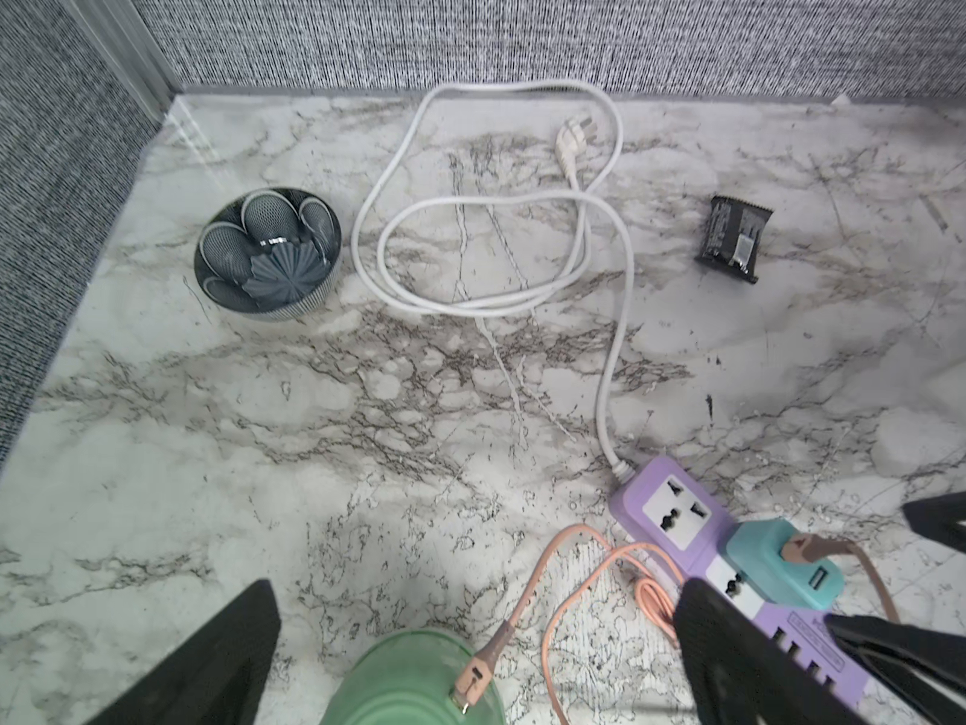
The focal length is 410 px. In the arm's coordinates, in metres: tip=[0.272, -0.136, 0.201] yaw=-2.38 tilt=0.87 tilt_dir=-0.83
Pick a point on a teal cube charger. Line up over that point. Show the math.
Teal cube charger: pixel (795, 585)
Where the gripper would land: (463, 567)
Offset right in the picture ~ 0.170 m
Offset up in the picture ~ -0.006 m
Picture right, in the arm's axes = (cos(yaw), sin(yaw)) = (cos(-2.38), sin(-2.38)) = (-0.724, -0.690)
Picture up, in the arm's axes = (-sin(yaw), cos(yaw)) = (0.690, -0.724)
Move = offset right * picture right + offset up * picture up = 0.170 * (-0.724, -0.690) + (-0.006) * (0.690, -0.724) = (-0.127, -0.113) m
New position = tip + move = (0.272, -0.136) + (-0.127, -0.113) = (0.145, -0.249) m
Length of the move = sqrt((-0.127)**2 + (-0.113)**2) = 0.170 m
Lined up before moving (within 0.02 m)? 0.170 >= 0.02, so no
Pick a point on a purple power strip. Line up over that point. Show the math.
Purple power strip: pixel (662, 507)
Where the gripper would land: (463, 567)
Offset right in the picture ~ 0.131 m
Offset up in the picture ~ 0.034 m
Picture right, in the arm's axes = (cos(yaw), sin(yaw)) = (cos(-2.38), sin(-2.38)) = (-0.724, -0.690)
Picture up, in the arm's axes = (-sin(yaw), cos(yaw)) = (0.690, -0.724)
Move = offset right * picture right + offset up * picture up = 0.131 * (-0.724, -0.690) + 0.034 * (0.690, -0.724) = (-0.071, -0.115) m
New position = tip + move = (0.272, -0.136) + (-0.071, -0.115) = (0.201, -0.251) m
Length of the move = sqrt((-0.071)**2 + (-0.115)**2) = 0.135 m
Lined up before moving (within 0.02 m)? 0.135 >= 0.02, so no
